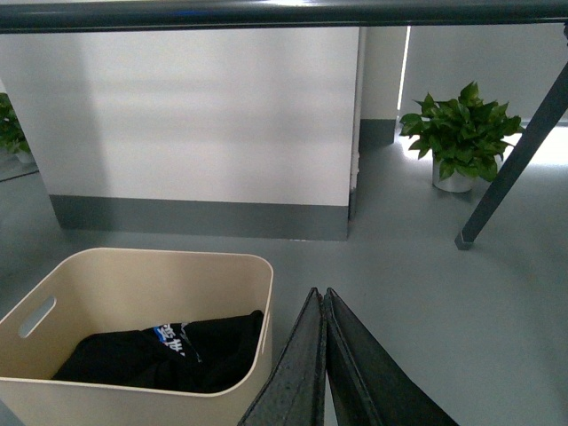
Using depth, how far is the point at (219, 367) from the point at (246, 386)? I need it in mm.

149 millimeters

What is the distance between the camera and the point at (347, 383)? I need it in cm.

7.3 centimeters

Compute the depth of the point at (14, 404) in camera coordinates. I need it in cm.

42.7 centimeters

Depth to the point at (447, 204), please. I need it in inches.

48.6 inches

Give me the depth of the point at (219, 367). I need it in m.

0.527 meters

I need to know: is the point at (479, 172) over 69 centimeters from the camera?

yep

